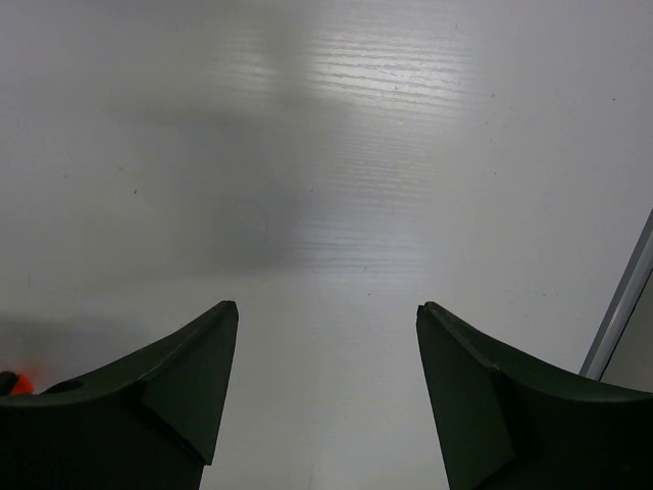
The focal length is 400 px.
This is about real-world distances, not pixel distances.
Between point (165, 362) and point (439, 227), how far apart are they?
0.203 meters

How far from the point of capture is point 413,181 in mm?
242

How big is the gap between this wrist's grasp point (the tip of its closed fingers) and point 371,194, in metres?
0.112

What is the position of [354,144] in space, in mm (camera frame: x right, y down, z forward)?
(12, -60, 229)

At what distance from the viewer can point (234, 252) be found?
0.823ft

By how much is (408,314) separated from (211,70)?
197mm

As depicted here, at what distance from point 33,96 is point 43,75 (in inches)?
0.50

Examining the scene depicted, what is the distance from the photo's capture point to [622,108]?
0.235 meters

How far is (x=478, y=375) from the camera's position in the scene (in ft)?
0.294

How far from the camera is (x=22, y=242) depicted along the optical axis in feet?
0.769

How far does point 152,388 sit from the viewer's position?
78 mm

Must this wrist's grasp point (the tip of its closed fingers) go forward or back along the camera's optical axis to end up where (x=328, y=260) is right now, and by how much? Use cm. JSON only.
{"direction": "forward", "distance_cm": 11.1}

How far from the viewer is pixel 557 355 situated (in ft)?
1.041

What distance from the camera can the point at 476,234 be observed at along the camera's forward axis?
0.262 meters

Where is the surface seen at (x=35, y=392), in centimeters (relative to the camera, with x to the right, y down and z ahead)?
(-21.2, 10.1, 28.2)

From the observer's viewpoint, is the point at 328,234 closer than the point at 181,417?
No

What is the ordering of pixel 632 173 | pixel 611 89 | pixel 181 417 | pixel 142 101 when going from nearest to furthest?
pixel 181 417, pixel 142 101, pixel 611 89, pixel 632 173

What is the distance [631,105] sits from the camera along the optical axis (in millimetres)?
235

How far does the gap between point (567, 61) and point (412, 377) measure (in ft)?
0.764

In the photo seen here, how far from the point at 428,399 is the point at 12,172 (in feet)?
1.045

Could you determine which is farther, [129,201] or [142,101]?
[129,201]

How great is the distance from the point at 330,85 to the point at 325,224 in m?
0.080

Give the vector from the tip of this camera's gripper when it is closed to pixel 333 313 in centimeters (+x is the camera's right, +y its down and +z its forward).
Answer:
(0.2, 2.3, 12.9)

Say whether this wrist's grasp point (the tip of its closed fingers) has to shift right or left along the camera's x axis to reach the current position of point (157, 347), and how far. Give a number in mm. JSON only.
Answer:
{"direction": "left", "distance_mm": 41}

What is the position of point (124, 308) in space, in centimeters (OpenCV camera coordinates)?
(-13.7, 3.8, 26.1)

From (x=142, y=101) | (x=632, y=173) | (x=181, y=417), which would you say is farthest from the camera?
(x=632, y=173)
